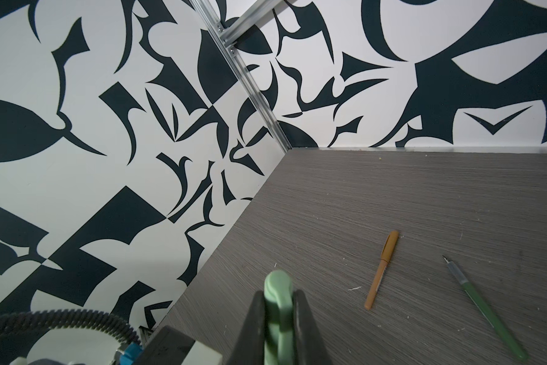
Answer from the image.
Q: Should the gripper head right in the camera's view if it wants to get sideways closer to the dark green pen at [481, 302]?
A: yes
Q: Which direction, right or left, should a viewer glance to move from the ochre-brown pen at [381, 270] over to the dark green pen at [481, 302] in this picture?
A: right
Q: Sweeping across the picture rightward, which of the ochre-brown pen at [381, 270] or the light green pen cap at [277, 282] gets touched first?
A: the light green pen cap
Q: If the dark green pen at [481, 302] and the light green pen cap at [277, 282] were slid sideways until both sat on one line of sight from the camera, which would be hidden behind the other, the light green pen cap at [277, 282] or the dark green pen at [481, 302]?
A: the dark green pen
Q: With +z pointing forward from the camera, does the light green pen cap at [277, 282] have the greater z coordinate compared with the ochre-brown pen at [381, 270]?
A: no
